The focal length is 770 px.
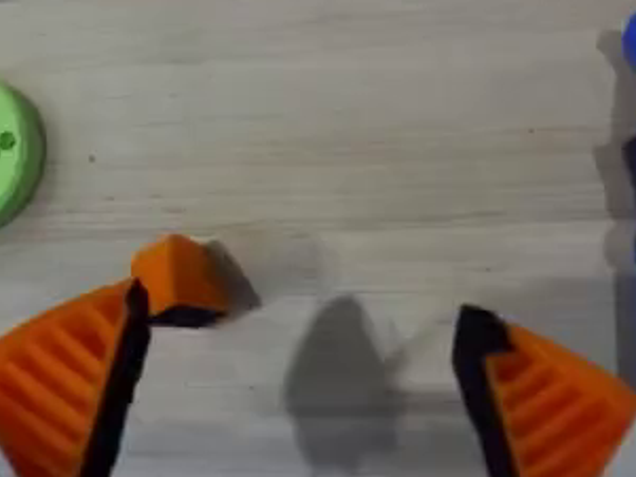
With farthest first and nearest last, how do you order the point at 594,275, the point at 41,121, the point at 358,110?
the point at 41,121 → the point at 358,110 → the point at 594,275

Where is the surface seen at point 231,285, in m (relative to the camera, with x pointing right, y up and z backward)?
(-0.043, -0.024, -0.382)

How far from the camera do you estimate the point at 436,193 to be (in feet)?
1.220

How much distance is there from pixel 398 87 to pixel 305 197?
7.0 cm

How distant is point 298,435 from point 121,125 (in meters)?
0.183

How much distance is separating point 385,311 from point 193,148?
12.8 centimetres

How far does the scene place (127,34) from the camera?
1.341 ft

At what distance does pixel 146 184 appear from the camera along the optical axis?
0.396 metres

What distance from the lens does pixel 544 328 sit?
0.355 m

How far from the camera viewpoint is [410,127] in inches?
14.88

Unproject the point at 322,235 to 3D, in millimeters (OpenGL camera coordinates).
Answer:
(2, 1, -378)

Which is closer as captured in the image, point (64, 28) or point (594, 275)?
point (594, 275)

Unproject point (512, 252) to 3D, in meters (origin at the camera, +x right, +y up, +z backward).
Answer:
(0.090, -0.007, -0.362)

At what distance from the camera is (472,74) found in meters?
0.377

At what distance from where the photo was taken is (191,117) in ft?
1.302

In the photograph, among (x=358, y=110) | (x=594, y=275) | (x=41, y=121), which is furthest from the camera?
(x=41, y=121)

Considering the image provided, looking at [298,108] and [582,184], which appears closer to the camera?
[582,184]

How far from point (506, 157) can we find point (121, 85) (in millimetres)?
199

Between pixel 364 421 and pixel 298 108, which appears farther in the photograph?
pixel 298 108

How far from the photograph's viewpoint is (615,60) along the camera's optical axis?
36.7cm

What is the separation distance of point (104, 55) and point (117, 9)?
0.085 feet

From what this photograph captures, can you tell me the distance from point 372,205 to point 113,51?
0.529 ft

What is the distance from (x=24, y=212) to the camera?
405 mm
